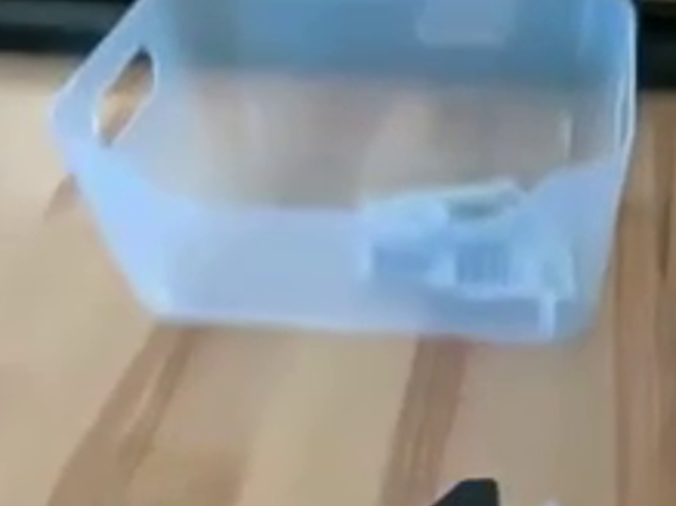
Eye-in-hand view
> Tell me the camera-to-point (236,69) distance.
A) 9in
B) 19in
B
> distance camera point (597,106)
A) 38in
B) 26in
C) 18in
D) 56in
C
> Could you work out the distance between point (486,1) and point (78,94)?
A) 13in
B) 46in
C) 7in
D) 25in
C
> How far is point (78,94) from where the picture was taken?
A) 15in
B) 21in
A
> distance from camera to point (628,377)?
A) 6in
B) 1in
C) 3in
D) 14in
D
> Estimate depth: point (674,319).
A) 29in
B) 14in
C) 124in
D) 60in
B
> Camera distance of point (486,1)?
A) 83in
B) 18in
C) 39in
B
